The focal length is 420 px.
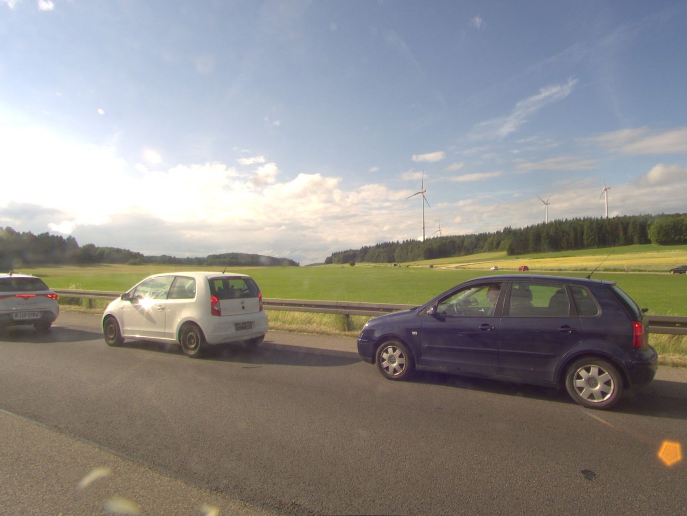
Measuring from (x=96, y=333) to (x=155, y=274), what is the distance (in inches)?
141

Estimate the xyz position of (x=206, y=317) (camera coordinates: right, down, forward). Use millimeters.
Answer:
(-2369, 982, 7399)

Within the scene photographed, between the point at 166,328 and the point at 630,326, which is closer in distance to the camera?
the point at 630,326

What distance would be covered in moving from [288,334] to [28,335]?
6001 mm

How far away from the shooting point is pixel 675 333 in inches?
268

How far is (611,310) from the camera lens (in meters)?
4.51

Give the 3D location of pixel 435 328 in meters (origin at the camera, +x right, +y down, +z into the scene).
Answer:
(1.20, 0.89, 5.43)

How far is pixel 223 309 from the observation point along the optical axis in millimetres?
7591

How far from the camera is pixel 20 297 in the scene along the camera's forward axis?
10246mm

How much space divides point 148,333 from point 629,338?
7708 mm

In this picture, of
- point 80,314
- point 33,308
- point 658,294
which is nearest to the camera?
point 33,308

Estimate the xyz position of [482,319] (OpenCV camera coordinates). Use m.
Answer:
(2.23, 0.94, 6.63)

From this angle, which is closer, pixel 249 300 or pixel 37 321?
pixel 249 300

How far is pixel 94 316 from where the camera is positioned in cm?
1433

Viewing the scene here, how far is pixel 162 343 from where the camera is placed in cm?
893

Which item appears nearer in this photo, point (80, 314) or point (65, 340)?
point (65, 340)

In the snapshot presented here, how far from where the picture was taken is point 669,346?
31.9 ft

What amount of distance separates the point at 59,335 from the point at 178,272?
4.26 metres

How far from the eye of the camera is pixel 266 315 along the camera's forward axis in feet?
27.8

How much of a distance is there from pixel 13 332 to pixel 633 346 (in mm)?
12768

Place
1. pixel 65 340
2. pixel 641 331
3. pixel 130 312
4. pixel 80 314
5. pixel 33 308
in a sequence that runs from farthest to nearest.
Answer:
pixel 80 314 → pixel 33 308 → pixel 65 340 → pixel 130 312 → pixel 641 331

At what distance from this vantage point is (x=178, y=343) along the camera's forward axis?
771cm

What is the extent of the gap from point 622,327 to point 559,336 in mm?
627
